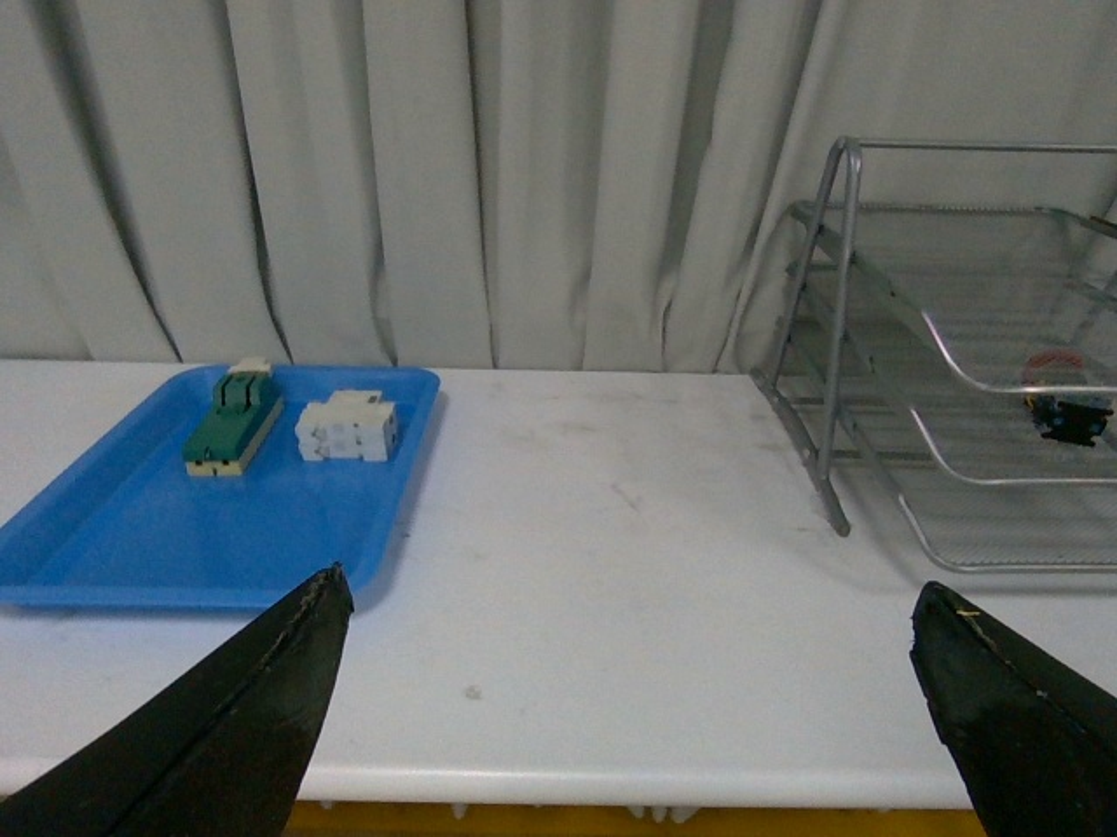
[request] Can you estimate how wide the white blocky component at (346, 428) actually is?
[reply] Looks like 8.3 cm.
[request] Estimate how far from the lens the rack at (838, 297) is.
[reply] Approximately 52.2 cm.
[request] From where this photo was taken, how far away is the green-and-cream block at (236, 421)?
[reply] Looks like 59.2 cm.
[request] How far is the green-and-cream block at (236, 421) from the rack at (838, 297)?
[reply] It's about 49.9 cm.
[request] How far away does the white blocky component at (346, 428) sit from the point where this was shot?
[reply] It's about 58.3 cm away.
